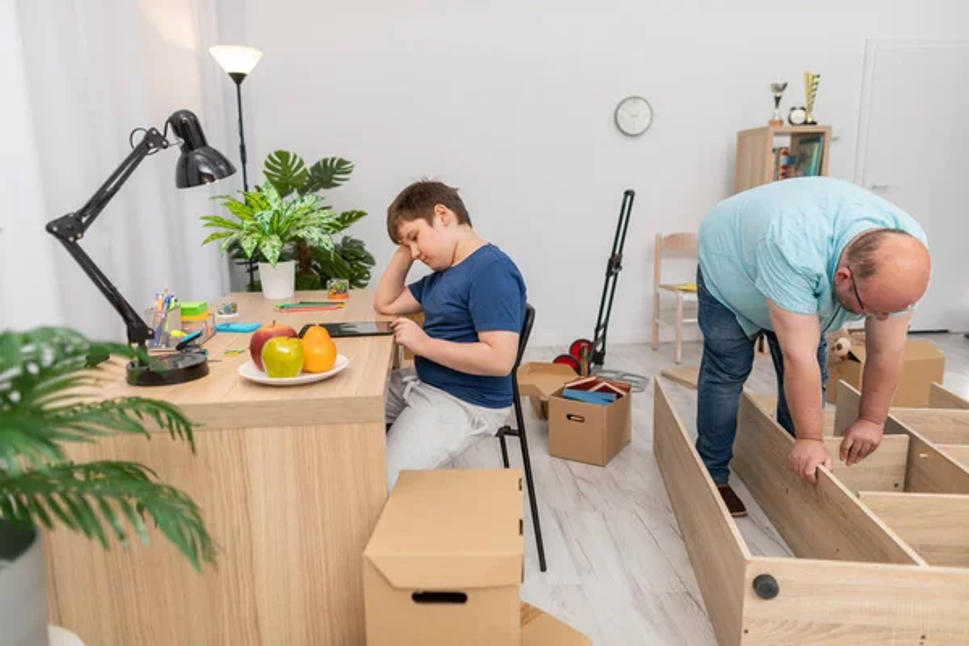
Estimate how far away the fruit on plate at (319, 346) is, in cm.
125.0
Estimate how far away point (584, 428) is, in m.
2.471
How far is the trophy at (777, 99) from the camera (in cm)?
391.2
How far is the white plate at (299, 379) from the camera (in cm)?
122.6
